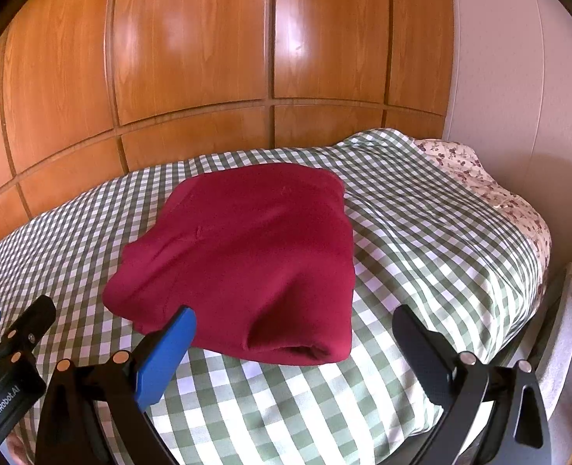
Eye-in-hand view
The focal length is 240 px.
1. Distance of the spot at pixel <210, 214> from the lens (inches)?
approx. 9.2 in
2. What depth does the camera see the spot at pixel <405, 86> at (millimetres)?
approx. 641 mm
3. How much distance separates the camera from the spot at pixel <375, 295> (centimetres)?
approx. 21.9 cm
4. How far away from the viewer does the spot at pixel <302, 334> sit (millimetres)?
approx. 136 mm
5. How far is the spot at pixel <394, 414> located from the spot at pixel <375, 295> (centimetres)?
approx. 11.9 cm
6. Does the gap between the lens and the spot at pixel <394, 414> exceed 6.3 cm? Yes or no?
yes
